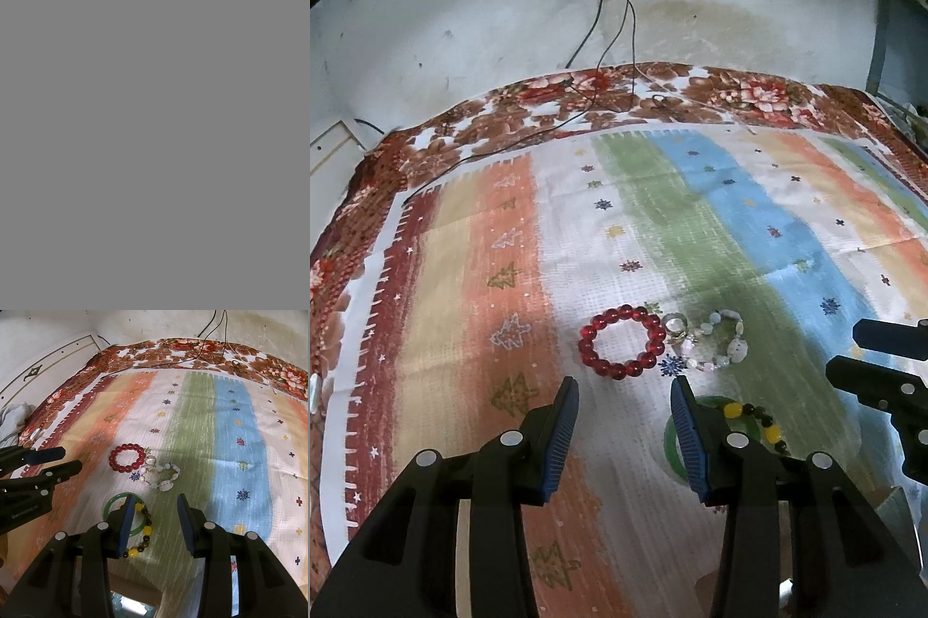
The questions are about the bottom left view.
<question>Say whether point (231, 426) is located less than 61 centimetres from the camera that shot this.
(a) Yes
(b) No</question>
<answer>a</answer>
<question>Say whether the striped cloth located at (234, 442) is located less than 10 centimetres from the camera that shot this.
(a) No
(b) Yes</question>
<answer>a</answer>
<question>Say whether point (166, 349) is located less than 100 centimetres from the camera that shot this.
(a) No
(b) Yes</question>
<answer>b</answer>
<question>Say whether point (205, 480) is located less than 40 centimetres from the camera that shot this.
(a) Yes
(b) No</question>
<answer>a</answer>
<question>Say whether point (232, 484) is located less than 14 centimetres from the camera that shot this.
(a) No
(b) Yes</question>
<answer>a</answer>
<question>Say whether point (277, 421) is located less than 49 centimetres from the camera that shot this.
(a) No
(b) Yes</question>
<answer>b</answer>
